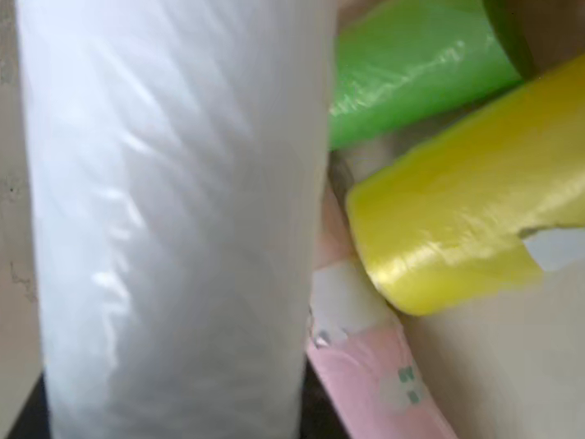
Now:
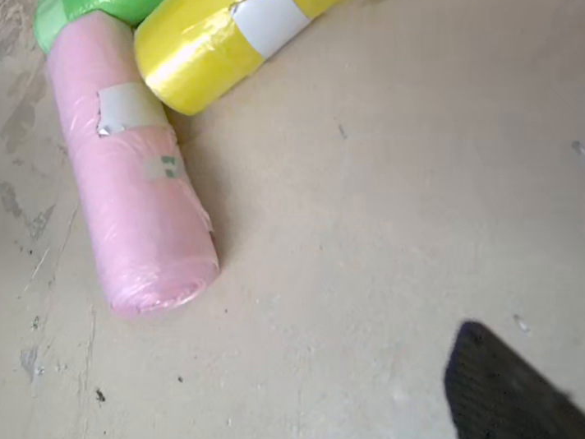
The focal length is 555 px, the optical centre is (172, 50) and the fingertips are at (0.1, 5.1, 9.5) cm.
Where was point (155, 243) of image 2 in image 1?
out of view
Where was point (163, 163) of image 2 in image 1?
[401, 381]
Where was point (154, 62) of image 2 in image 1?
[382, 253]
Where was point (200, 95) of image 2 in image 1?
[445, 300]
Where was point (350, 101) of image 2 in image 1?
out of view
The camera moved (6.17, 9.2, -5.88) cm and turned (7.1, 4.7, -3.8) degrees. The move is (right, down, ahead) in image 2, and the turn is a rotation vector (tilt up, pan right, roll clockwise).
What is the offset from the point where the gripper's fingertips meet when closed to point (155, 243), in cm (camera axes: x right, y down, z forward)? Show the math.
Match in image 1: out of view, so can't triangulate
Estimated depth ≈ 22.3 cm
Right of the camera ≈ -0.7 cm
Down from the camera ≈ 7.2 cm
From the fingertips = (right, down, depth) - fingertips = (-0.7, 7.2, 22.3) - (0.1, 5.1, 9.5) = (-0.8, 2.1, 12.8) cm
Between the fingers? no
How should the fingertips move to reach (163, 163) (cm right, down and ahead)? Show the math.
Match in image 1: (401, 381)
Lens distortion: small
Corrected for the turn = (401, 381) rotated by (-7.1, -4.7, 3.8) degrees = (341, 485)
Shift in y = 485 - 163 = 322 px
Pixels from centre = 485 - 50 = 435 px
Depth = (focal length · move down - pixels from centre · move ahead) / shift = (555 · 9.2 - 435 · (-5.88)) / 322 = (5106 - (-2557.8)) / 322 = 7663.8 / 322 = 23.8 cm
Right of the camera ≈ -0.4 cm
Down from the camera ≈ 4.5 cm
From the fingertips = (right, down, depth) - fingertips = (-0.4, 4.5, 23.8) - (0.1, 5.1, 9.5) = (-0.5, -0.6, 14.3) cm
Between the fingers? no
